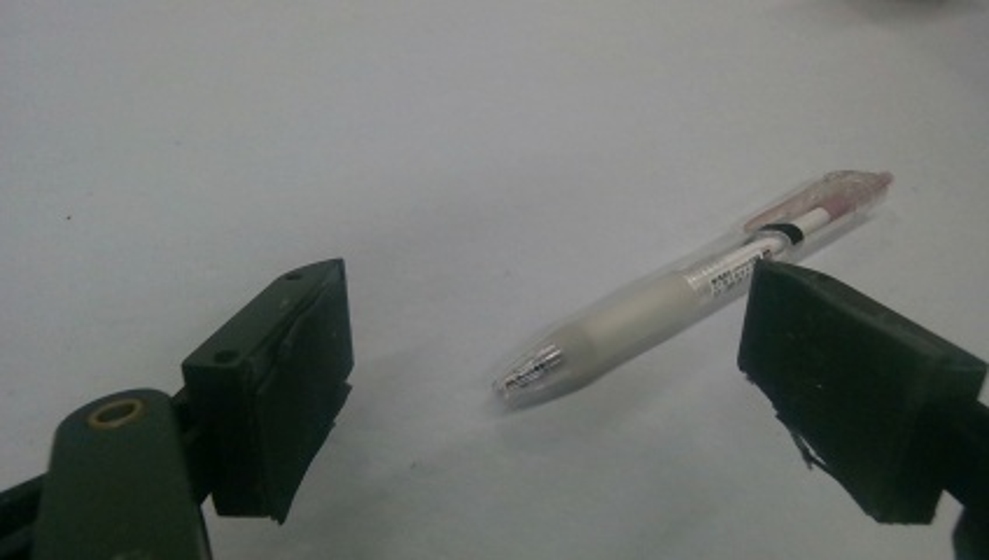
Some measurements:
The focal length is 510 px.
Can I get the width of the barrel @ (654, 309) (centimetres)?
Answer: ~1.8 cm
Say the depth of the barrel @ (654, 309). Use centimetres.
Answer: ~13.2 cm
